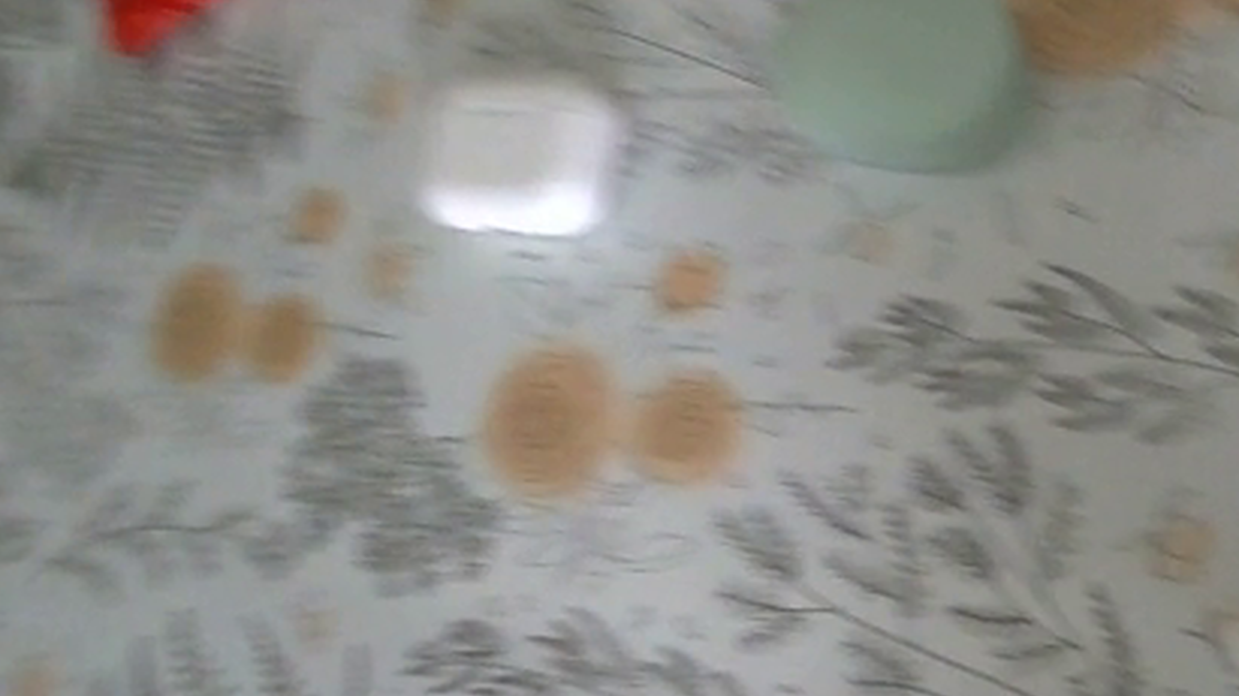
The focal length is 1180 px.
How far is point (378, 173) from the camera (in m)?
0.360
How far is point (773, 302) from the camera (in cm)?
29.1
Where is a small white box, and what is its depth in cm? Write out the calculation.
Location: (517, 161)
Opposite edges: (517, 234), (529, 78)
Apparent span = sqrt((529 - 517)^2 + (234 - 78)^2) = 156 px
Real span: about 4.1 cm
Distance = focal length * real span / apparent span = 1180 * 4.1 / 156 = 31.0 cm
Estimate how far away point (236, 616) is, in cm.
34.8
